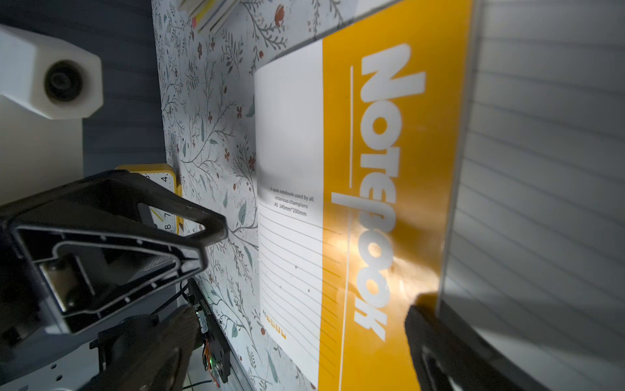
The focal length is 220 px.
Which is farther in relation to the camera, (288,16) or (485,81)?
(288,16)

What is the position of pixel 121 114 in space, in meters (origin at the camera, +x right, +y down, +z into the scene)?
(-0.406, -0.161, 0.491)

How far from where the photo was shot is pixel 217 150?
0.886 feet

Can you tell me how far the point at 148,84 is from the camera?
0.507 metres

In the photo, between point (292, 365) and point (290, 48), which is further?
point (292, 365)

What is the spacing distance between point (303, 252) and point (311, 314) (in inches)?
1.73

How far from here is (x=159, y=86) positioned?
520mm

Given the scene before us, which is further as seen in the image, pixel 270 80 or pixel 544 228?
pixel 270 80

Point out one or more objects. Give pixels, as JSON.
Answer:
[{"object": "yellow clock", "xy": [170, 223]}]

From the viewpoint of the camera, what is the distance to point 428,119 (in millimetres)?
88

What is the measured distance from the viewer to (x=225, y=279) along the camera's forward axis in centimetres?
30.5

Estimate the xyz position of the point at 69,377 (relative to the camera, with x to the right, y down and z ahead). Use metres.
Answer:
(-0.284, 0.212, 0.267)

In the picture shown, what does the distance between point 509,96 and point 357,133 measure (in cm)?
5.8

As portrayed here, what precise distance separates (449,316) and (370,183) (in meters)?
0.063

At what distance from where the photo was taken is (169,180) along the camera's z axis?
0.432 meters

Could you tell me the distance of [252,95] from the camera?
0.194 metres

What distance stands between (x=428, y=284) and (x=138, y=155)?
637 millimetres

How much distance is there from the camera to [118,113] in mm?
488
